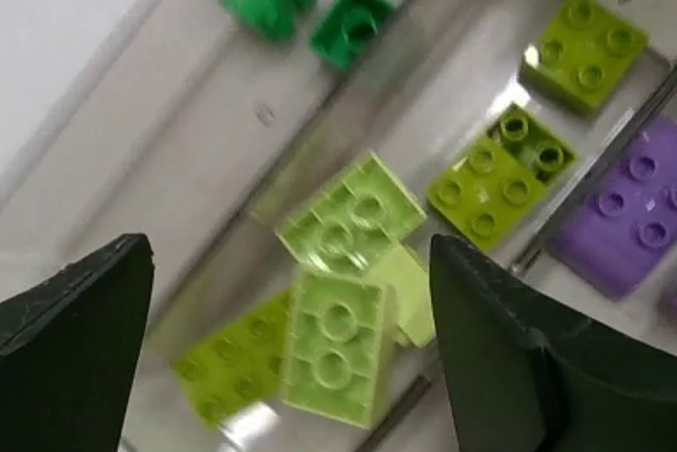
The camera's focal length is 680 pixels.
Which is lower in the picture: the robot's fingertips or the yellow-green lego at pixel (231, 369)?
the yellow-green lego at pixel (231, 369)
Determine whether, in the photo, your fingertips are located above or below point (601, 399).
above
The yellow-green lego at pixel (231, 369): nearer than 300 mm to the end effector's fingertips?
yes
